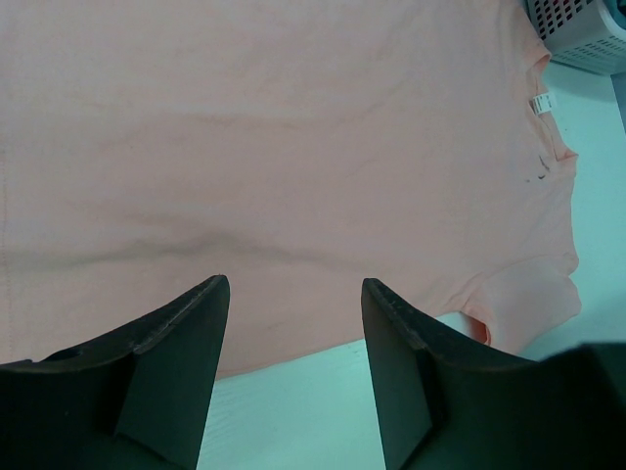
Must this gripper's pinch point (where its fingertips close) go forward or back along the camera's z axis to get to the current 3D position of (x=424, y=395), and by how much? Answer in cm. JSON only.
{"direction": "back", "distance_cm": 7.4}

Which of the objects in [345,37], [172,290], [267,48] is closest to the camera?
[172,290]

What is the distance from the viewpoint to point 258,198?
318 mm

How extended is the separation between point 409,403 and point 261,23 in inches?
14.02

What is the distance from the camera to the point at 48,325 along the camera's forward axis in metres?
0.242

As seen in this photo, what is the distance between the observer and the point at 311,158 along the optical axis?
0.347 metres

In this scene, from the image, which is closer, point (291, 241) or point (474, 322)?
point (291, 241)

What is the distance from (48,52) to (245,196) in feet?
0.555

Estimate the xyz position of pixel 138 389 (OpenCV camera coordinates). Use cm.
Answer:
(-3.1, 2.7, 6.9)

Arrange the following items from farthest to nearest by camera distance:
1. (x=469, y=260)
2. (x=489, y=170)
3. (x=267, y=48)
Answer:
(x=489, y=170), (x=469, y=260), (x=267, y=48)

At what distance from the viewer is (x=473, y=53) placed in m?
0.475

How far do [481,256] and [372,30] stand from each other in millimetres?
273

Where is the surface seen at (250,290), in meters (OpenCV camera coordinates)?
(-0.046, 0.039, 0.304)

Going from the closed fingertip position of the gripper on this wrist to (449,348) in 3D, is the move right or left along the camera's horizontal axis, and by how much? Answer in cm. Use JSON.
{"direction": "right", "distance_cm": 3.5}

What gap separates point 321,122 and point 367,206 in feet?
0.293

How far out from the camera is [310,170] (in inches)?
13.57

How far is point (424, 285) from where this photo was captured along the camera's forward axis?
38.4 centimetres

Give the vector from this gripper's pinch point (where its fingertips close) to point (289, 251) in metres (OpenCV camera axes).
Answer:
(-0.012, -0.009, 0.174)

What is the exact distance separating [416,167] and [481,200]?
3.91 inches

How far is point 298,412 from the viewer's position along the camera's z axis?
1.002 feet

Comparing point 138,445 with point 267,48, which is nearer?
point 138,445

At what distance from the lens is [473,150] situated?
447 millimetres

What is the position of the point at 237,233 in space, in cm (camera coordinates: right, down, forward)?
(-5.7, -0.6, 30.5)

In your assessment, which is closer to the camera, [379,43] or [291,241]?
[291,241]

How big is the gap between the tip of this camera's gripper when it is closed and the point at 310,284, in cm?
17.9

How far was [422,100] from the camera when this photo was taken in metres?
0.421
